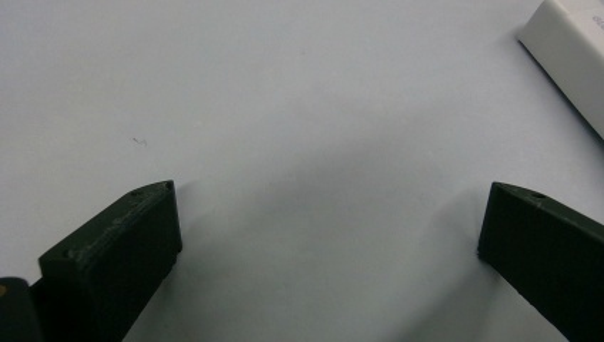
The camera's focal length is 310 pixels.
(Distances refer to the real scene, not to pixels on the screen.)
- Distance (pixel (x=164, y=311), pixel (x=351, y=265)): 5.7 centimeters
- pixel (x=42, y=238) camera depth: 10.1 centimeters
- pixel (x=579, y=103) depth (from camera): 11.5 centimeters
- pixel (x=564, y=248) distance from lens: 6.1 centimeters
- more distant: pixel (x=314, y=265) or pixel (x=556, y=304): Pixel (x=314, y=265)
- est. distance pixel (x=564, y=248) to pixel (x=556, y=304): 1.2 centimeters
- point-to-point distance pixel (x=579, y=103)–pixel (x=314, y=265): 11.5 centimeters
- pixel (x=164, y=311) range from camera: 9.1 centimeters
